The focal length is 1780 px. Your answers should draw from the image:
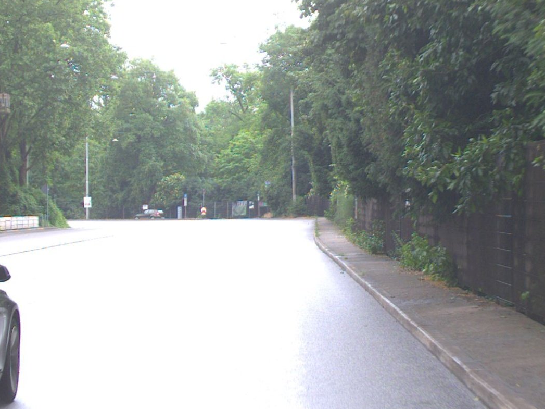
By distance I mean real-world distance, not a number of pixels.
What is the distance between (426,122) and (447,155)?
1641 millimetres

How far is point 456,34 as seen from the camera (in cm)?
1971

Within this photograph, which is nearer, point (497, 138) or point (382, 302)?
point (497, 138)

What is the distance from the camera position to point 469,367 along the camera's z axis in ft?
50.4

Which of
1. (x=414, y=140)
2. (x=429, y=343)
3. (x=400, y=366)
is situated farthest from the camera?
(x=414, y=140)

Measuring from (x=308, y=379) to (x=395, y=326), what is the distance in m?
6.23

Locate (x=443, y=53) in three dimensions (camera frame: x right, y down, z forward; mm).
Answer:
(1950, -1705, 20394)

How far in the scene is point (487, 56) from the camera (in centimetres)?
2292

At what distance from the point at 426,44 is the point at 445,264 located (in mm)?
6562

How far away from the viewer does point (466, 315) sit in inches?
811

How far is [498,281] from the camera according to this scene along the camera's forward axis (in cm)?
2365

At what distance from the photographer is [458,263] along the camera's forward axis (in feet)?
88.8

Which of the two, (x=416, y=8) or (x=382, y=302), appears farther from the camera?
(x=382, y=302)

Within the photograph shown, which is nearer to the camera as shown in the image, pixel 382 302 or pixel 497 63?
pixel 497 63

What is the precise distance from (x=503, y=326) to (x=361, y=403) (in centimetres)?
590

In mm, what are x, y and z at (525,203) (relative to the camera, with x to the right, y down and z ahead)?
(3002, -13, 21137)

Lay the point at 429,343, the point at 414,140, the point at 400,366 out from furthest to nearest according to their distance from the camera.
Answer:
the point at 414,140 → the point at 429,343 → the point at 400,366

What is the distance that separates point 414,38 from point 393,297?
4.96 metres

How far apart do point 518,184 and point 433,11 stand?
7.38 ft

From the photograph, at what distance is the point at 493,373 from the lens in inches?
564

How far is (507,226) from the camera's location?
22.4 meters

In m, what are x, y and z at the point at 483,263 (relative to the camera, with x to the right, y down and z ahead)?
(3.04, 0.85, 25.72)

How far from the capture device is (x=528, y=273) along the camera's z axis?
817 inches
